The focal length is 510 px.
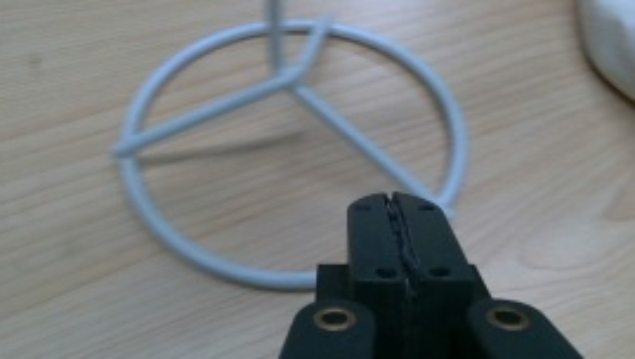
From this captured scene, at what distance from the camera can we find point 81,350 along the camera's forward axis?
15.8cm

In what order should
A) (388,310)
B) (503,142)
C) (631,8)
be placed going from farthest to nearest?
(631,8)
(503,142)
(388,310)

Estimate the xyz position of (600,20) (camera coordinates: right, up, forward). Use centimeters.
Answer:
(13.3, 7.5, 23.9)

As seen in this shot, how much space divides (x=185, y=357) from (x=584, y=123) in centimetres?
18.8

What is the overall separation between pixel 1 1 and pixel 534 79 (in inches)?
10.20

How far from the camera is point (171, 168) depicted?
0.657 feet

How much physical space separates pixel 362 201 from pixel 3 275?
132 millimetres

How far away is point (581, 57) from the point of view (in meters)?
0.25

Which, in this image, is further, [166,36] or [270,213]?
[166,36]

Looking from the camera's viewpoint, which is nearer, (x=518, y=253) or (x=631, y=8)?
(x=518, y=253)

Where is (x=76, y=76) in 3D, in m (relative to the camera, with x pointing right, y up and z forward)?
(-0.105, 0.044, 0.229)

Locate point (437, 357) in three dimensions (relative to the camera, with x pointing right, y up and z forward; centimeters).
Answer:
(1.9, -2.8, 7.8)

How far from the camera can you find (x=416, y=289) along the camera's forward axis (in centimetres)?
7.8

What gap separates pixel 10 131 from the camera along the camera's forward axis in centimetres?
21.0

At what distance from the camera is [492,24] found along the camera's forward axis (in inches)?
10.22

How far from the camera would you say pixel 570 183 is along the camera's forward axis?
202mm

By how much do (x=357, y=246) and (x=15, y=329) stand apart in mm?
131

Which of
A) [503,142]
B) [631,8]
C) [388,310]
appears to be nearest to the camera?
[388,310]

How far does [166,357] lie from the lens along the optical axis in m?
0.16

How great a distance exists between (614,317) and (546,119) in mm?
91

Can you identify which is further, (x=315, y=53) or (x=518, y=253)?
(x=315, y=53)

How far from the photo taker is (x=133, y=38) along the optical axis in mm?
245

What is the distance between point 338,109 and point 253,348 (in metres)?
0.11
